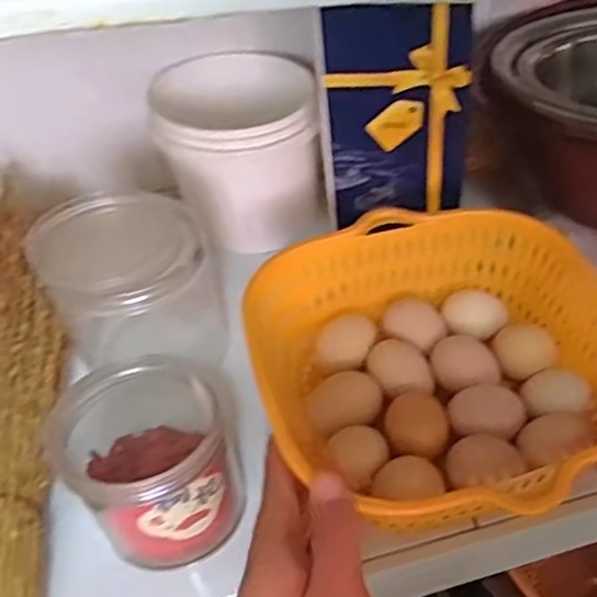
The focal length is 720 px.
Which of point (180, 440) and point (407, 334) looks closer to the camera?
point (180, 440)

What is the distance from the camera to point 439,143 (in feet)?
1.742

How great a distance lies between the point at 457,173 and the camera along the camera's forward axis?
55.0 centimetres

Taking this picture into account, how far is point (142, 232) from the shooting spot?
476 millimetres

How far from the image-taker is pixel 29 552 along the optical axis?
0.406 m

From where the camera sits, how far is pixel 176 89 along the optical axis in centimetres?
57.6

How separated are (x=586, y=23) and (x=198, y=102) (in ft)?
1.018

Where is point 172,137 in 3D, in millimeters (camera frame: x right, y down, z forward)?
(-85, -115, 563)

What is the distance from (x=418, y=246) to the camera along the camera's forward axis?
506mm

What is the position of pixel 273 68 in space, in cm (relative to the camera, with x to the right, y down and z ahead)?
(-1.4, -17.7, 58.8)

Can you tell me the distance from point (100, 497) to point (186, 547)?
58mm

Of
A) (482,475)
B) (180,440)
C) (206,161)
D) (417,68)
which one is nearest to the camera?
(482,475)

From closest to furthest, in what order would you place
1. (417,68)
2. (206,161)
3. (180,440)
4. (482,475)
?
(482,475), (180,440), (417,68), (206,161)

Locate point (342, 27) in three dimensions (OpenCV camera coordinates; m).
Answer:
(0.032, -0.173, 0.480)

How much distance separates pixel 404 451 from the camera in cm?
42.8

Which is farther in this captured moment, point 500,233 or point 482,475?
point 500,233

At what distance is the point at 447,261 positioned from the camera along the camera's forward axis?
51.2cm

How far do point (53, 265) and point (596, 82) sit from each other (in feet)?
1.452

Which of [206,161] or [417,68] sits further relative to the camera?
[206,161]

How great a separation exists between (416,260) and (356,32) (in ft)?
0.504

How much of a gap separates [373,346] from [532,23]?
12.29 inches

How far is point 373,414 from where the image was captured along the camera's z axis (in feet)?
1.466

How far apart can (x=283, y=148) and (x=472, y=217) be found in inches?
6.32
